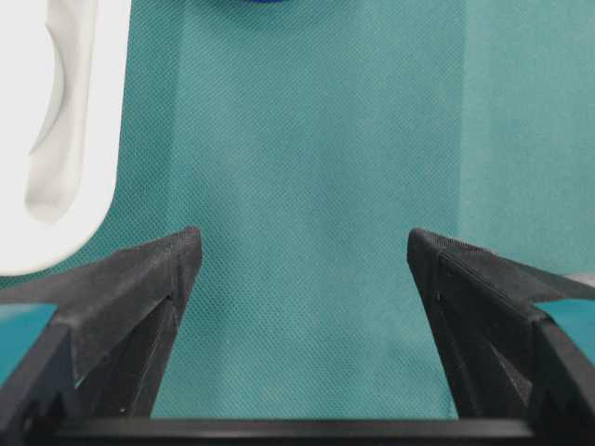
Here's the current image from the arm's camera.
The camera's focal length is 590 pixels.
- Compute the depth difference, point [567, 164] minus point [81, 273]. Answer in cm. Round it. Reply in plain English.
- It's 12 centimeters farther away.
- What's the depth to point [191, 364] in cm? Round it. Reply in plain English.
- It's roughly 22 centimeters from the lens.
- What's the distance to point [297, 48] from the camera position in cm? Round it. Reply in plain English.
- Roughly 24 centimeters from the viewpoint.
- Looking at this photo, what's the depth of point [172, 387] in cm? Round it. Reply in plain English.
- Looks like 21 centimeters.
